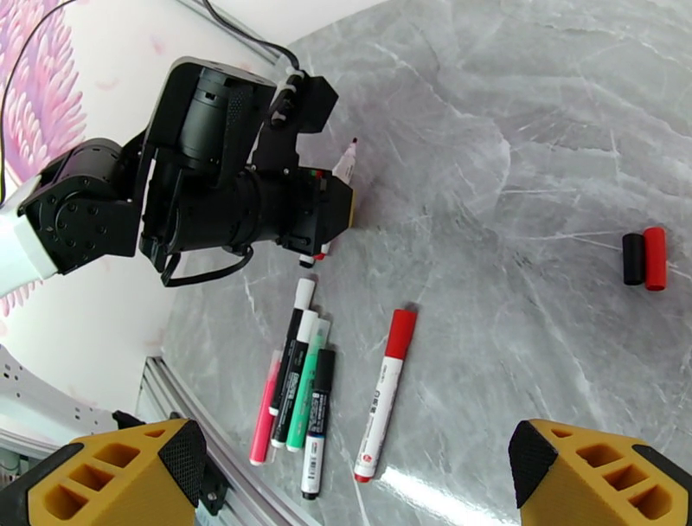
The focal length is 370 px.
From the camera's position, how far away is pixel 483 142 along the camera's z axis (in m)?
0.296

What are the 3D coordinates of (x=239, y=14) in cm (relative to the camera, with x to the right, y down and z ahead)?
(-25.1, -53.9, 61.1)

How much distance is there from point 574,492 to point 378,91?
0.449m

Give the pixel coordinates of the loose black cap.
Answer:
(633, 258)

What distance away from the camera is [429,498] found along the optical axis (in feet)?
0.741

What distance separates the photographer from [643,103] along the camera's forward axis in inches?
7.74

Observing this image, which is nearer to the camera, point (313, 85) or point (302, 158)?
point (313, 85)

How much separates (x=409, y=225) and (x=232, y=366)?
0.286m

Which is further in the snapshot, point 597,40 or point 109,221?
point 597,40

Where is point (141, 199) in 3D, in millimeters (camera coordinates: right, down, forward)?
(-121, -37, 178)

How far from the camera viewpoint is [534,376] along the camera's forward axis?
21.2 centimetres

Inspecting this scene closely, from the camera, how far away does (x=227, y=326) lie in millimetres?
471

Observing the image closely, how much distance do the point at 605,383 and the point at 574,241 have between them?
0.100 metres

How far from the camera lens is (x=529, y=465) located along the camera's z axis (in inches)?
3.07

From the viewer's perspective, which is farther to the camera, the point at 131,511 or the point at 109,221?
the point at 109,221

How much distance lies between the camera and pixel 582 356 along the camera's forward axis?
194mm

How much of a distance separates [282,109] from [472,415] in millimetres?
276

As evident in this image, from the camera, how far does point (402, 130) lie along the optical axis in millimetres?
367

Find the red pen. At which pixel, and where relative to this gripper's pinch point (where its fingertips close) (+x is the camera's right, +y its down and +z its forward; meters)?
(384, 398), offset (0.020, 0.053, 0.177)
